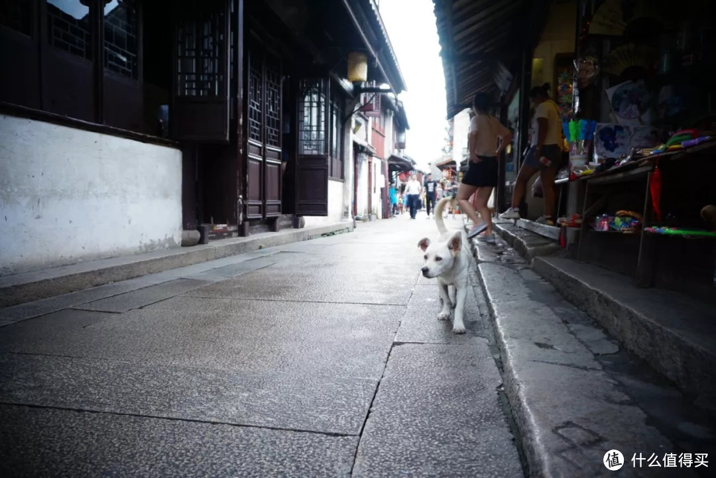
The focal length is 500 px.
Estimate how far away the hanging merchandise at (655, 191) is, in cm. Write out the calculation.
Edges: (656, 162), (656, 219)
True span ≈ 32.3 cm
Span in pixels = 219 - 162 = 57 px
Distance from the camera = focal length × true span / span in pixels = 500 × 32.3 / 57 = 283.3 cm
